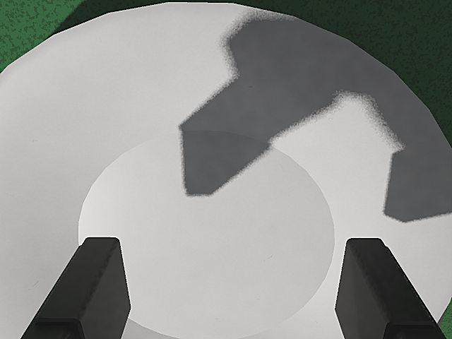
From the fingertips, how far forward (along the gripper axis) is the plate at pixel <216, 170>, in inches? 1.3 inches.
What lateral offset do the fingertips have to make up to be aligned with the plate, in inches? Maybe 0.2 inches to the left.
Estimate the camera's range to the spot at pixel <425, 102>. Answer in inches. About 4.6 inches from the camera.
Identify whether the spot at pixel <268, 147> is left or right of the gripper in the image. That's right.
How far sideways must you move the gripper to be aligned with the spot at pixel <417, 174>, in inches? Approximately 2.3 inches to the right.
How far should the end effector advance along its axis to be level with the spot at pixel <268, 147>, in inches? Roughly 1.4 inches.
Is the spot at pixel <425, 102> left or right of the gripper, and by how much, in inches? Looks like 2.5 inches to the right.
